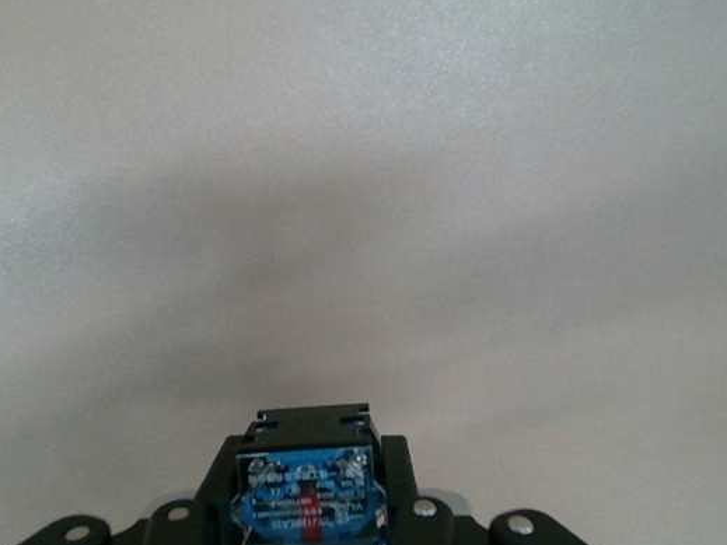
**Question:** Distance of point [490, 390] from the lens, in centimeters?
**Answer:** 24.2 cm

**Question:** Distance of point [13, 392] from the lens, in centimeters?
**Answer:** 24.0 cm

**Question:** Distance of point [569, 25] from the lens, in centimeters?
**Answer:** 20.3 cm

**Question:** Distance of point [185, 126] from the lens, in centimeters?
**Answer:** 21.1 cm

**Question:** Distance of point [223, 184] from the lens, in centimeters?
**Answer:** 21.7 cm

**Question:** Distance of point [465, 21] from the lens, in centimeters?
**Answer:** 20.2 cm

